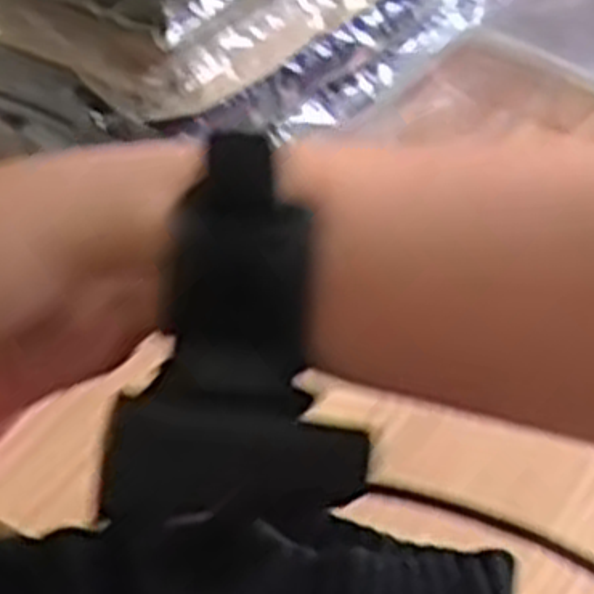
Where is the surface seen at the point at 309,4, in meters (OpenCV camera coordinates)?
(0.006, -0.138, 0.563)

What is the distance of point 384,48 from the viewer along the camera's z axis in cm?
62.7

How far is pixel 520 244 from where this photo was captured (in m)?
0.32

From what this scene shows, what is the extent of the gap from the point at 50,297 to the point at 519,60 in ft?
1.68

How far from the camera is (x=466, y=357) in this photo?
33.5 centimetres

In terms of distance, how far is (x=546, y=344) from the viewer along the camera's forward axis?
1.075ft

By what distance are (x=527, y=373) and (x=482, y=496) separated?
162 mm

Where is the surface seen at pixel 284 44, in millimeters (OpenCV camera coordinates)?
(-6, -117, 554)

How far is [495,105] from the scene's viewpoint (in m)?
0.74

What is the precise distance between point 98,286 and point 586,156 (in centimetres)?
12.9

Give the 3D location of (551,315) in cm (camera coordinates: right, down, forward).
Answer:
(6.8, 0.5, 32.4)

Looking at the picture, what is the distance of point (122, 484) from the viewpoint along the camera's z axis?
314mm

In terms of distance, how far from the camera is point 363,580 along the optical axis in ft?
1.43

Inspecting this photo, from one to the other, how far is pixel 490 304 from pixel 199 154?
88 millimetres

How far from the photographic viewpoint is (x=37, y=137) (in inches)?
24.50

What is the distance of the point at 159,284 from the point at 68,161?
0.04 m

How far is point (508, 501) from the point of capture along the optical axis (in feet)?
1.57
